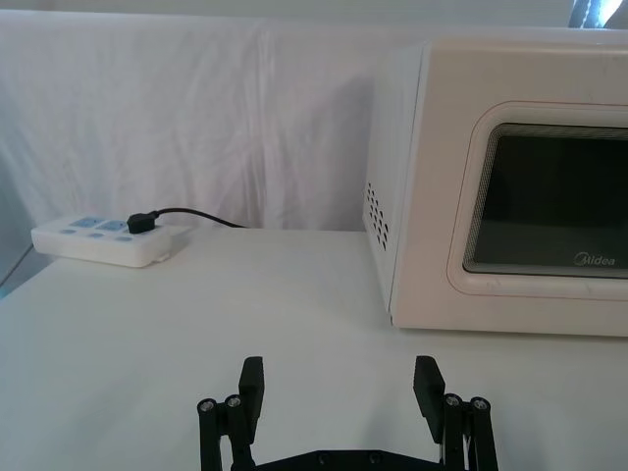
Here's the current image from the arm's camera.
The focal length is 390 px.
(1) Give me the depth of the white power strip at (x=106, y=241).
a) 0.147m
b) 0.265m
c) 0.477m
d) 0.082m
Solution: c
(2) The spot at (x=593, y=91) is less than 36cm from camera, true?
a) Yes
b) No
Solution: a
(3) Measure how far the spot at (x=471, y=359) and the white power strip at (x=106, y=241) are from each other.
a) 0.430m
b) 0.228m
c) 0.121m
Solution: a
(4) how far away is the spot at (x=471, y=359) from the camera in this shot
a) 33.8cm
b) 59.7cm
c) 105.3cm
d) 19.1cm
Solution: a
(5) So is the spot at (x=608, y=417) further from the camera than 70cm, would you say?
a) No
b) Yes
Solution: a
